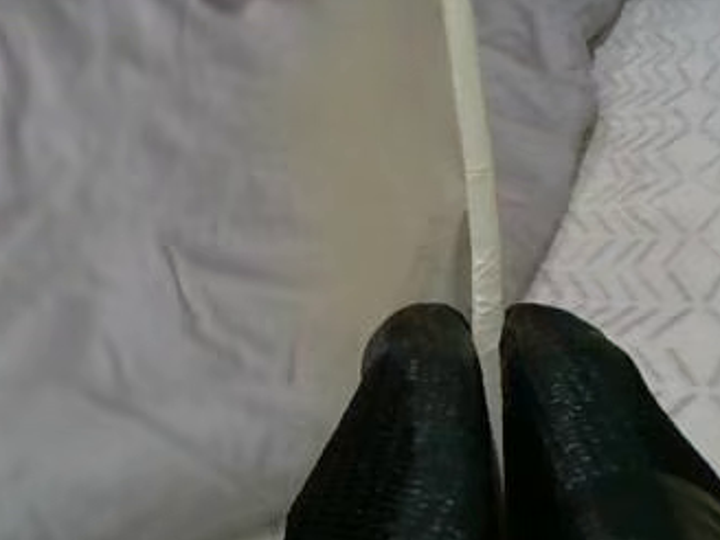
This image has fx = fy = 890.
If I'm looking through this camera, how far away is the point at 558,477? Answer in cm.
Answer:
Maybe 6.7 cm.
Say which is more distant from the camera: the point at 251,358 or the point at 178,255.
Answer:
Farther: the point at 178,255
the depth at the point at 51,209? Answer in cm.
Answer:
About 73.9 cm from the camera.
Depth difference? the point at 128,108 vs. the point at 102,198. Answer in cm.
Answer:
The point at 128,108 is farther by 13.0 cm.
Give me the direct distance from the point at 128,108 to the point at 178,255. Answer in cm.
Answer:
Best guess: 28.9 cm.
Depth of the point at 260,457 from the viewer? Answer in cm.
Answer:
Its depth is about 41.6 cm.
